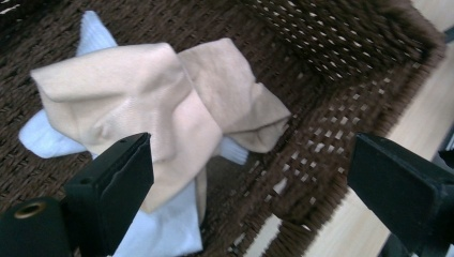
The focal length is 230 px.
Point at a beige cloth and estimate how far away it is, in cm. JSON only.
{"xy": [119, 92], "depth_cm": 15.5}
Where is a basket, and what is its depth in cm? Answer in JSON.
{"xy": [343, 56], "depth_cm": 20.6}
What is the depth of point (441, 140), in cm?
30.4
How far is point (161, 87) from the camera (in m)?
0.167
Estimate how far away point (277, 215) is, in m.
0.157
